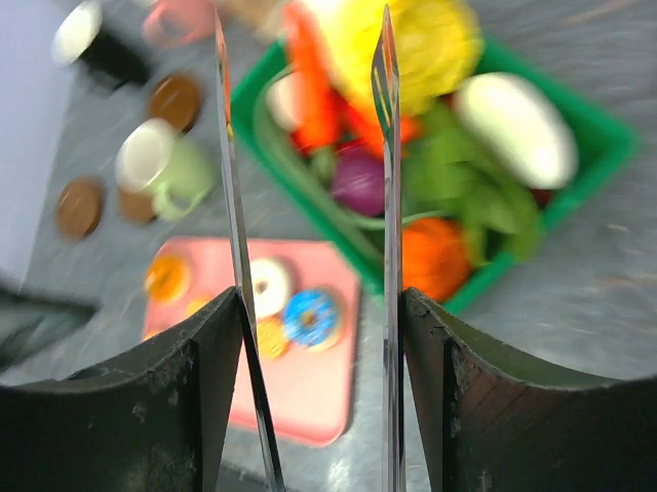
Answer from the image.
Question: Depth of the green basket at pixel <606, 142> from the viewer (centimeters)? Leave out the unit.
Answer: 33.0

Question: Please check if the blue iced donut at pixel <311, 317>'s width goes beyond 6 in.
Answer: No.

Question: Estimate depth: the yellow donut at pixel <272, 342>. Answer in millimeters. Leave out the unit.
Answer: 468

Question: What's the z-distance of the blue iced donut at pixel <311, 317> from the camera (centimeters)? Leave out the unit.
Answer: 43.2

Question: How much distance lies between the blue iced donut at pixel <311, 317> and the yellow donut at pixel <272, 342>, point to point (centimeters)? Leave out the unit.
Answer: 6.9

